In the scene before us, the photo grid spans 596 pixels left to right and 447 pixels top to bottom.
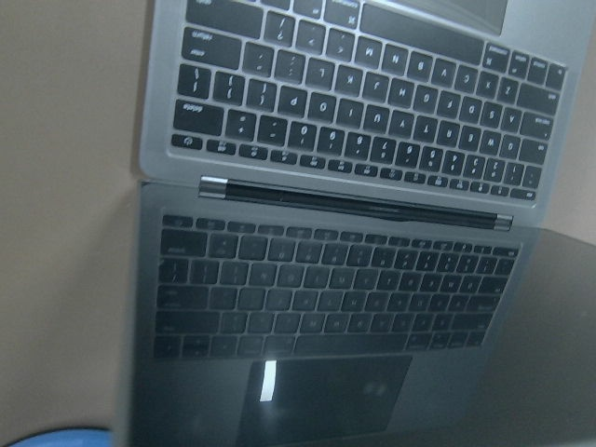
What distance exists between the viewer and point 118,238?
0.248 m

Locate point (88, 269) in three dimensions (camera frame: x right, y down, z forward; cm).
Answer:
(-11.9, 2.5, 24.6)

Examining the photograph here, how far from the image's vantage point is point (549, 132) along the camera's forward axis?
0.329 m

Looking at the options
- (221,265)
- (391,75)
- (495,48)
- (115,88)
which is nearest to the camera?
(221,265)

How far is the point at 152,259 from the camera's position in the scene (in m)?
0.166

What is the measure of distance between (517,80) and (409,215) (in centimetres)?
12.7

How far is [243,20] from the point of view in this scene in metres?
0.239

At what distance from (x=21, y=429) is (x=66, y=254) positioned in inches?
4.28

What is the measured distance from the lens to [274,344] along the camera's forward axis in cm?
13.7

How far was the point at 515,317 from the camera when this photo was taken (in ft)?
0.615

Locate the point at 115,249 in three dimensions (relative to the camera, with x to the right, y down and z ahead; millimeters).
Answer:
(-105, 13, 248)

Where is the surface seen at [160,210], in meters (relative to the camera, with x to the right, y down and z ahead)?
(-0.065, -0.007, 0.203)

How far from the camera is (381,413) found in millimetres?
122

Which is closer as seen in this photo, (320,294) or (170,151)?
(320,294)

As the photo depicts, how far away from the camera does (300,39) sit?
0.250m

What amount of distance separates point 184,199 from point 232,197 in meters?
0.032

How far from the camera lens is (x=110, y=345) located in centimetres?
25.8

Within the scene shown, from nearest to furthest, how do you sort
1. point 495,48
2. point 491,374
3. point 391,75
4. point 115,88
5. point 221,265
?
point 491,374 → point 221,265 → point 115,88 → point 391,75 → point 495,48

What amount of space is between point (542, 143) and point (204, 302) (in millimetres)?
280

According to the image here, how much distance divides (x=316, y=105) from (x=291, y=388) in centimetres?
18.1

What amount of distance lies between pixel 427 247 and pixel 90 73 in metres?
0.200

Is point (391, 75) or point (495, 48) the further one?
point (495, 48)

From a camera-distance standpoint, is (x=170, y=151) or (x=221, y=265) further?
(x=170, y=151)
